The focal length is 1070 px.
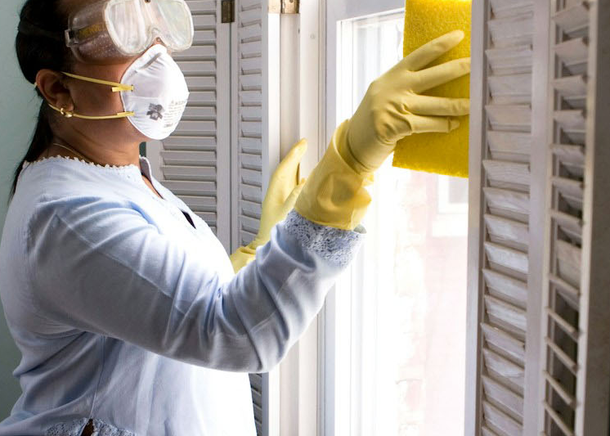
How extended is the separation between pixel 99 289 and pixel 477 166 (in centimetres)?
43

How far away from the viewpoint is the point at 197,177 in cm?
193

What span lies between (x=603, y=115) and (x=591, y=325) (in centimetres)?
14

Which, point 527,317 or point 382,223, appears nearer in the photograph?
point 527,317

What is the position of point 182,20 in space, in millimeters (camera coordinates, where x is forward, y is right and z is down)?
(1419, -162, -260)

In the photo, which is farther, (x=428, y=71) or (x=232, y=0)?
(x=232, y=0)

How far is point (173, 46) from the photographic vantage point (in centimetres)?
142

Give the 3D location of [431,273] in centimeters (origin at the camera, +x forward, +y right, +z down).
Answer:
(145, 17, 8)

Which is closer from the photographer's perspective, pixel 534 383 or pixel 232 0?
pixel 534 383

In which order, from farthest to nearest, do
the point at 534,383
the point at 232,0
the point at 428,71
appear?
the point at 232,0
the point at 428,71
the point at 534,383

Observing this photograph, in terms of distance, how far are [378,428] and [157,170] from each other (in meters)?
0.64

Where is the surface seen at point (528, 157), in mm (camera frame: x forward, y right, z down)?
(912, 185, -49)

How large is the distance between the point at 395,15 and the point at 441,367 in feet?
1.59

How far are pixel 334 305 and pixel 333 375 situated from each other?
124mm

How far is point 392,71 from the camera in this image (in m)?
1.14

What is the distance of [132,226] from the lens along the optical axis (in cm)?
117

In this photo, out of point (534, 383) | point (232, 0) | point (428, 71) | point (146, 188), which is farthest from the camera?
point (232, 0)

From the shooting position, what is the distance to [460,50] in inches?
44.8

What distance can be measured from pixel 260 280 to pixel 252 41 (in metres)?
0.75

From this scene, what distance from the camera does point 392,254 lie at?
5.20ft

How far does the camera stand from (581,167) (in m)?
0.77

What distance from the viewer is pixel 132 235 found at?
1152 millimetres

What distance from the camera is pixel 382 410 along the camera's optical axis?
167cm
